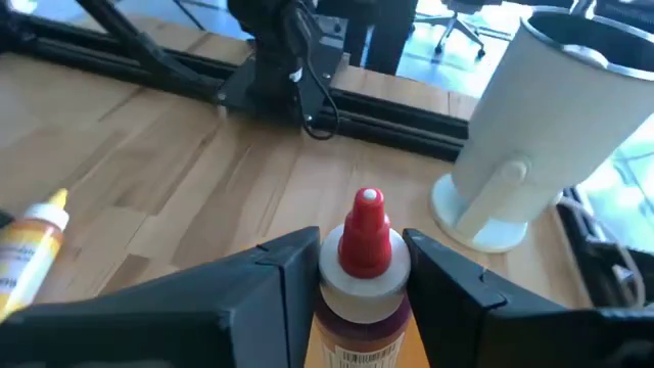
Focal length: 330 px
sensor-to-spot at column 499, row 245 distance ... 32.1 centimeters
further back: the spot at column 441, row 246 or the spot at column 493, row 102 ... the spot at column 493, row 102
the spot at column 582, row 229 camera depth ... 33.0 centimeters
